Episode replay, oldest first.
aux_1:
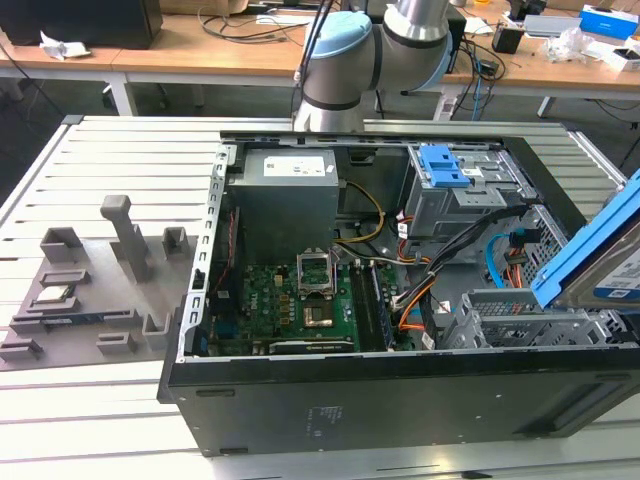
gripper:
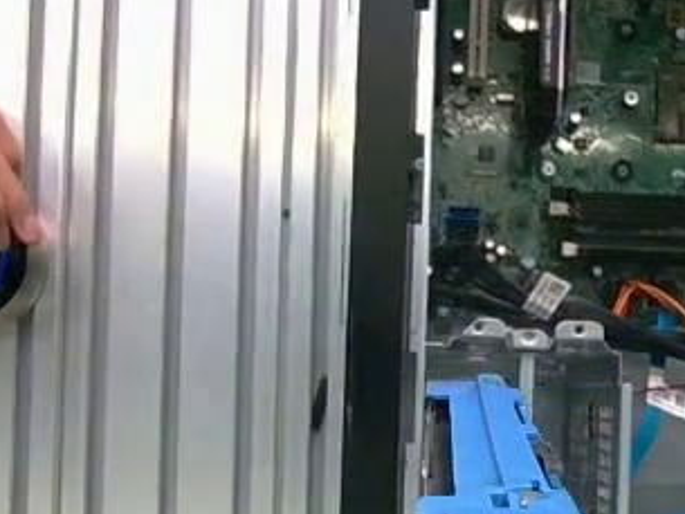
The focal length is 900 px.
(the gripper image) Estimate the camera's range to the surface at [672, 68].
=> 46.0 cm
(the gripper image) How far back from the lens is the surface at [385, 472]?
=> 29.6 cm
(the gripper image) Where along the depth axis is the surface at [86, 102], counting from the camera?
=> 51.3 cm
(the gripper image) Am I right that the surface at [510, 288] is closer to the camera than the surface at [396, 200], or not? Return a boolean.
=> false
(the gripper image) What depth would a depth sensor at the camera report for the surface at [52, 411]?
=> 49.0 cm
